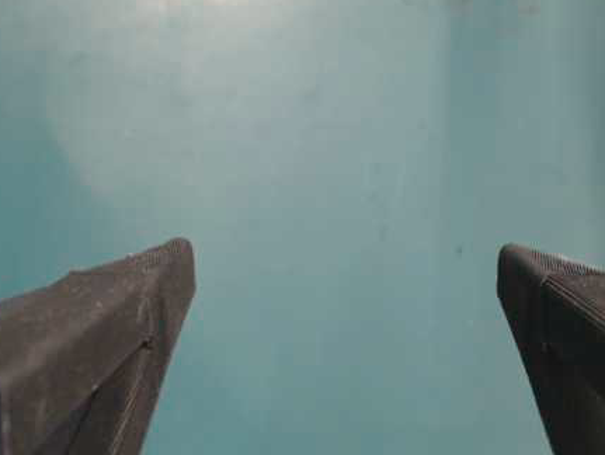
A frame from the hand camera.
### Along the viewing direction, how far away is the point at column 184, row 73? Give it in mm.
Approx. 334 mm

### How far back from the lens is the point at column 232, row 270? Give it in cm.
Approx. 29.2 cm

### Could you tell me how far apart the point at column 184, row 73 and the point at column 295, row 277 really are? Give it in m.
Approx. 0.095 m

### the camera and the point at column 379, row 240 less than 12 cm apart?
No

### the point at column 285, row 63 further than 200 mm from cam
Yes

